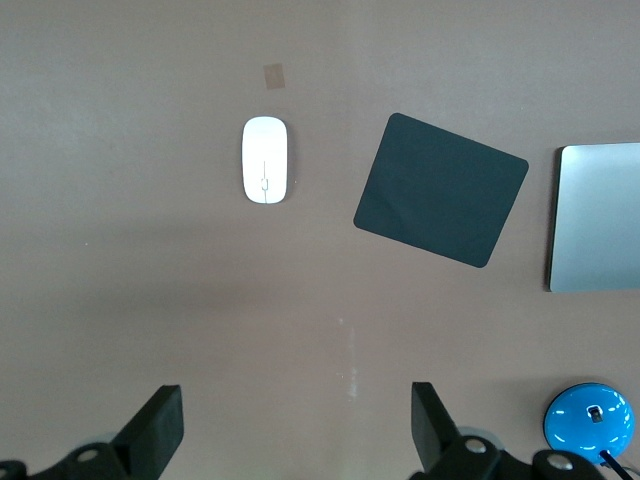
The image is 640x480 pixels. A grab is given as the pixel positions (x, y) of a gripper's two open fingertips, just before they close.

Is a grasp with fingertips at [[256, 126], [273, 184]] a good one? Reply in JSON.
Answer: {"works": false, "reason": "too_narrow"}

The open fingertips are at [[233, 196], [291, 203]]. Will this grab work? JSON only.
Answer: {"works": false, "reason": "slips"}

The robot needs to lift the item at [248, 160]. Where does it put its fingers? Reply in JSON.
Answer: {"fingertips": [[236, 160], [294, 161]]}

